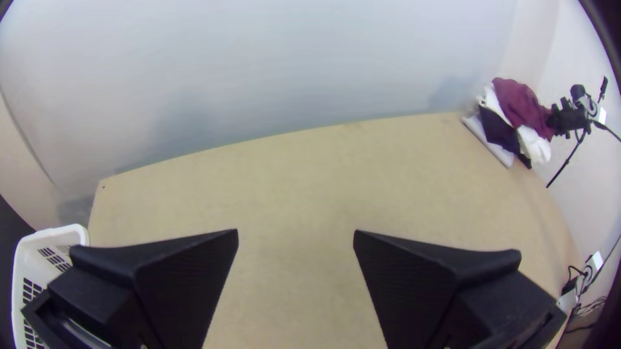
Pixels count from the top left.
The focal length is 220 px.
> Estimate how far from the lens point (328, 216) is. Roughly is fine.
~33 centimeters
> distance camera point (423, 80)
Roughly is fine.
~59 centimeters
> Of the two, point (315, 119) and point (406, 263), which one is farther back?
Point (315, 119)
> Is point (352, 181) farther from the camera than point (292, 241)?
Yes
